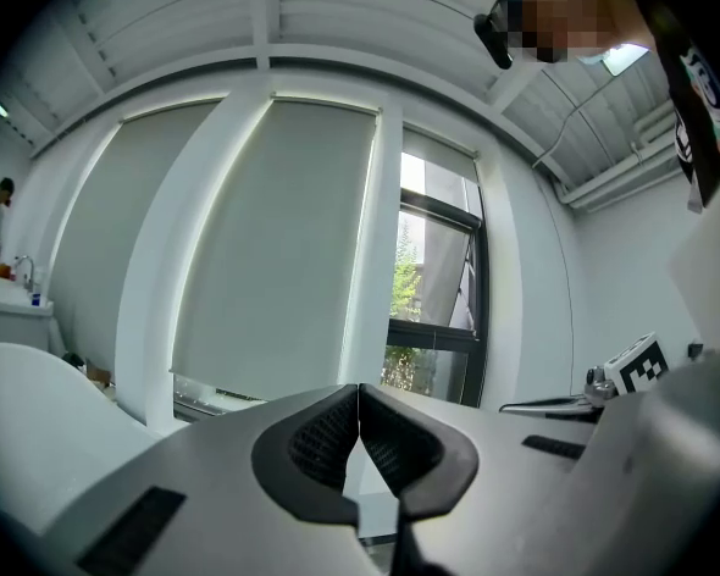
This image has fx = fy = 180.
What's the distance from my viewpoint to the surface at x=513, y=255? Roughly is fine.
35 in

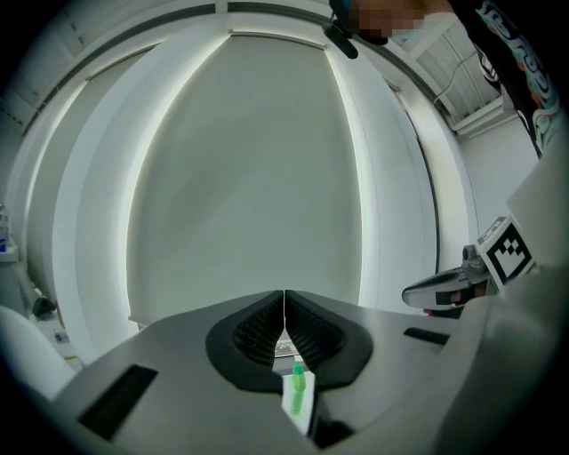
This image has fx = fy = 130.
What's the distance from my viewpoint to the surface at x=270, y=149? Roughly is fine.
15 in

